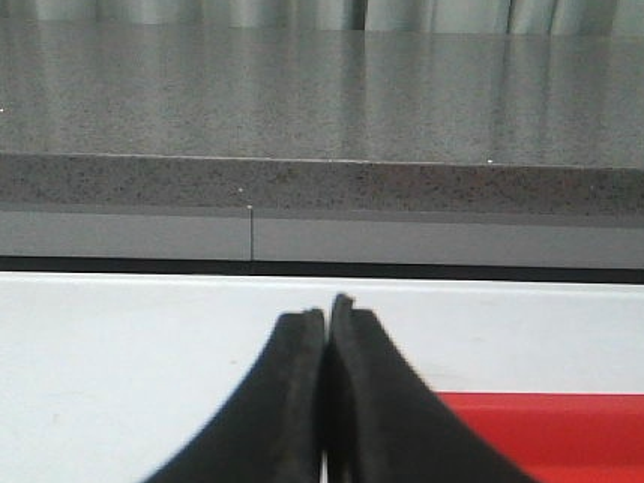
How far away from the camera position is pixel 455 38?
1.06 m

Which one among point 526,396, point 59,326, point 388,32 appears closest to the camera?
point 526,396

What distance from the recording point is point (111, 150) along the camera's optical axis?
54.6cm

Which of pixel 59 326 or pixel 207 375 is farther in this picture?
pixel 59 326

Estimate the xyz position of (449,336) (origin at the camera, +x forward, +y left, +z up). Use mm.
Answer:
(509, -87, -65)

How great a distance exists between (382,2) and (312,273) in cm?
62.0

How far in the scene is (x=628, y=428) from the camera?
15.30 inches

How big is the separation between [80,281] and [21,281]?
0.04 m

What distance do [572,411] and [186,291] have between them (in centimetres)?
28.9

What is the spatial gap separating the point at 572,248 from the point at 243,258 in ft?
0.84

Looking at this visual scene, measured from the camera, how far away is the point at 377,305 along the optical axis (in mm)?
544

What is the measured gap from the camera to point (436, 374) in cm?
46.9

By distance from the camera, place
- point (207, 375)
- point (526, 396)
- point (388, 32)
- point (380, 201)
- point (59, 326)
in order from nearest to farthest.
point (526, 396) < point (207, 375) < point (59, 326) < point (380, 201) < point (388, 32)

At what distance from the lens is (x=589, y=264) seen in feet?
1.91

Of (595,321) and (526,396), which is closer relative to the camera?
(526,396)

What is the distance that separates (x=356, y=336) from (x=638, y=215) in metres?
0.50

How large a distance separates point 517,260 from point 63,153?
35.5 cm

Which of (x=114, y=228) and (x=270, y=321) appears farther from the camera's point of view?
(x=114, y=228)

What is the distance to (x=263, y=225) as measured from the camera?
569 mm

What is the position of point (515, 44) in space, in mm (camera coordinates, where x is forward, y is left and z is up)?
(1017, -272, 277)

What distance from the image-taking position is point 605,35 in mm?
1116

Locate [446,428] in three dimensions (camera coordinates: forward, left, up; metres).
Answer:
(0.084, -0.014, -0.021)

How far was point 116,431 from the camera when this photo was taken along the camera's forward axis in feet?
1.36
